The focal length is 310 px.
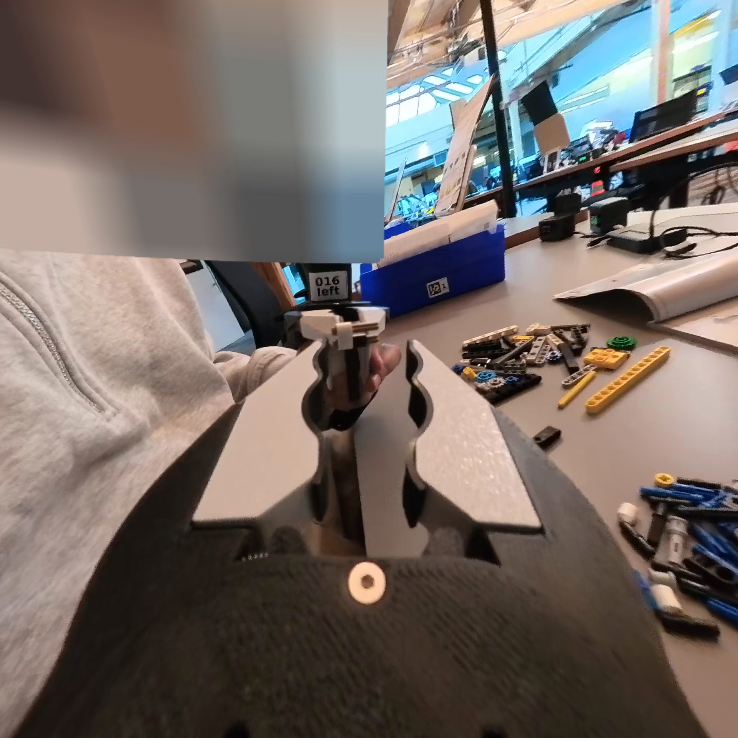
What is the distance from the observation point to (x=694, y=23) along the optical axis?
4.932 metres

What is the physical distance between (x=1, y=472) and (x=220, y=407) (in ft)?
0.504

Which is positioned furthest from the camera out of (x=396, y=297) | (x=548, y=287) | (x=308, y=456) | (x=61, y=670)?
(x=396, y=297)

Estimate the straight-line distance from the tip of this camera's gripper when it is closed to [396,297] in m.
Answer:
0.478

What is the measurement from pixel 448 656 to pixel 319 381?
76 millimetres

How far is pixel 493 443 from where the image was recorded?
0.080 meters

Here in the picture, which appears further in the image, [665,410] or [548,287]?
[548,287]

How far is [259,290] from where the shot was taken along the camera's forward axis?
4.494 ft

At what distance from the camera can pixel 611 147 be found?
2.198 m

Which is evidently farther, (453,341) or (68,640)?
(453,341)

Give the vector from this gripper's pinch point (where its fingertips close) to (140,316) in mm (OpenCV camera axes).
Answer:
(-185, -28, 98)

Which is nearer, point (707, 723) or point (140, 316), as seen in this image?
point (707, 723)

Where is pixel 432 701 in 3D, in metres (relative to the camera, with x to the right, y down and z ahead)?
(0.008, 0.042, 0.039)

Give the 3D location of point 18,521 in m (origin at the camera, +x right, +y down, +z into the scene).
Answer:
(-0.152, 0.066, 0.134)

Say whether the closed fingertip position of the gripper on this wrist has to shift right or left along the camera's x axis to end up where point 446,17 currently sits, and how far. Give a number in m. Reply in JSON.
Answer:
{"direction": "right", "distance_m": 1.215}

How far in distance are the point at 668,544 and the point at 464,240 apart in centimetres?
52.7

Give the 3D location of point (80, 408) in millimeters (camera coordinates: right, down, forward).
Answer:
(-165, 22, 177)

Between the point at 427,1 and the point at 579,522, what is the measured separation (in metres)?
6.850

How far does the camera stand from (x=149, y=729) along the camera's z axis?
0.037 m

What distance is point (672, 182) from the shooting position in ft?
6.011

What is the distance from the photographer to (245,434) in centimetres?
8.3

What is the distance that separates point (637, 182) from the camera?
1847 mm

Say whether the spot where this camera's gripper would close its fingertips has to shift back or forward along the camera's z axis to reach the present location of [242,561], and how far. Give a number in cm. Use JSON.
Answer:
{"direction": "back", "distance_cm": 9.6}

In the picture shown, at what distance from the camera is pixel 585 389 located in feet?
0.853

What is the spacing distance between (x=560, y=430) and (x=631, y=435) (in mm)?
41

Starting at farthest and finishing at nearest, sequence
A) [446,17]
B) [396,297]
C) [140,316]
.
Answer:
[446,17] → [396,297] → [140,316]

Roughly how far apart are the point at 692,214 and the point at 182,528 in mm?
895
